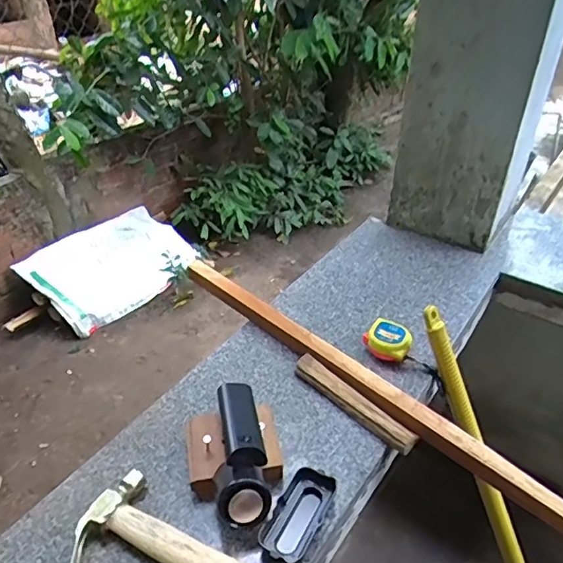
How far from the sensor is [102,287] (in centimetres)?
240.2

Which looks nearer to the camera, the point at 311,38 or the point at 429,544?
the point at 429,544

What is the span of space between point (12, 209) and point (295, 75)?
1.513m

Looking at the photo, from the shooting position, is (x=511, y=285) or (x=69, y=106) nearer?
(x=511, y=285)

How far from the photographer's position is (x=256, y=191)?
9.221ft

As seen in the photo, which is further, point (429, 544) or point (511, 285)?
point (429, 544)

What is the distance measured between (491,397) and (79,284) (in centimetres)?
183.3

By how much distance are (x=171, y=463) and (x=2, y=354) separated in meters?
1.913

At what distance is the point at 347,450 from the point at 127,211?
2317mm

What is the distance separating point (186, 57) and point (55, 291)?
137.2 cm

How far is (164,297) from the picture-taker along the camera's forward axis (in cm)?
250.5

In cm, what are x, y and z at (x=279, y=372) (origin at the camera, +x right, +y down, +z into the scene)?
(-0.3, 13.5, 76.9)

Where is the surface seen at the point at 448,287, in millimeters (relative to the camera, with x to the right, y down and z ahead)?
(301, 10, 938)

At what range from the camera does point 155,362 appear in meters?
2.226

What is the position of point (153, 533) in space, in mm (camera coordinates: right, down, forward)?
(-136, 268, 547)

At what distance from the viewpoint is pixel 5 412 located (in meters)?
1.973

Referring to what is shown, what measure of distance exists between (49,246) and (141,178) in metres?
0.640

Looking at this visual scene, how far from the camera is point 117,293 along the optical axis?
2423 mm

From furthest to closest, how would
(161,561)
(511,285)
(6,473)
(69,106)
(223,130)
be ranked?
1. (223,130)
2. (69,106)
3. (6,473)
4. (511,285)
5. (161,561)

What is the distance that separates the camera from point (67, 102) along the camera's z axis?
2.110 metres

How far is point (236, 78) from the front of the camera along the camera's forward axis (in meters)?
2.702

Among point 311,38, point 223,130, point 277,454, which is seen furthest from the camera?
point 223,130

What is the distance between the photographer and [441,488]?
1149mm
